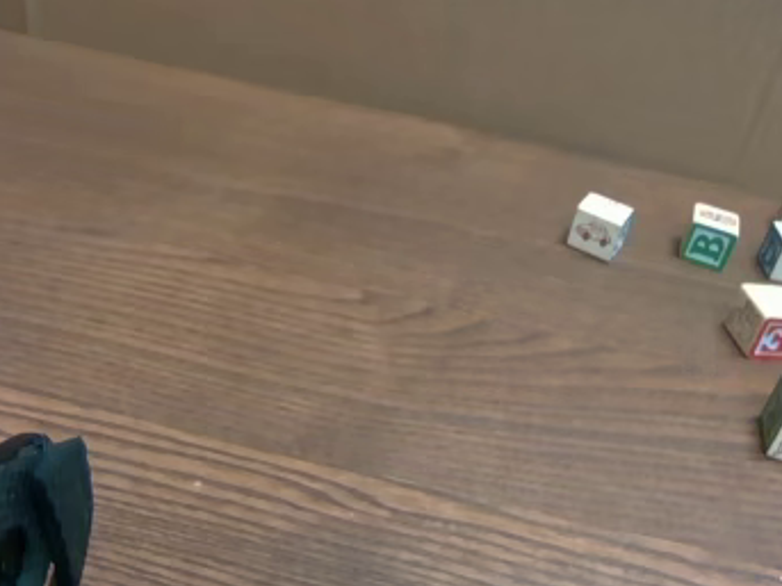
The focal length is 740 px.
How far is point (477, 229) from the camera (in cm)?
48.5
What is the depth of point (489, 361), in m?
0.372
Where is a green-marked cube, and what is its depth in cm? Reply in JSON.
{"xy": [707, 247], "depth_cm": 47.9}
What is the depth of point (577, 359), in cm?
38.3
